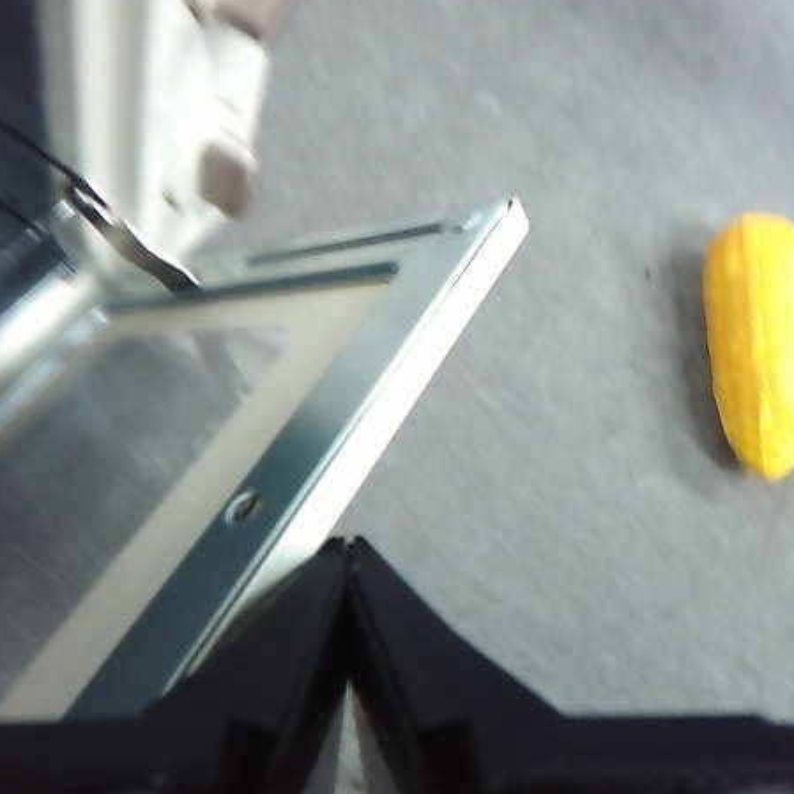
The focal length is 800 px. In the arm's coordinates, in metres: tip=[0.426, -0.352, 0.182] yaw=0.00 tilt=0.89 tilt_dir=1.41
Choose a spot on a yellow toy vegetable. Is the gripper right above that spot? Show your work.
Yellow toy vegetable: at (754, 282)
Going straight down, the gripper lands at: (249, 736)
Error right in the image ≈ 0.213 m
Error up in the image ≈ 0.193 m
Image right, in the arm's axes = (cos(yaw), sin(yaw)) = (cos(0.00), sin(0.00)) = (1.000, 0.000)
Image up, in the arm's axes = (-sin(yaw), cos(yaw)) = (0.000, 1.000)
Move = error right × image right + error up × image up = 0.213 × (1.000, 0.000) + 0.193 × (0.000, 1.000) = (0.213, 0.193) m
New position = tip + move = (0.426, -0.352) + (0.213, 0.193) = (0.639, -0.159) m
Length of the move = √(0.213² + 0.193²) = 0.287 m
Lined up (within 0.02 m)? 0.287 ≥ 0.02, so no
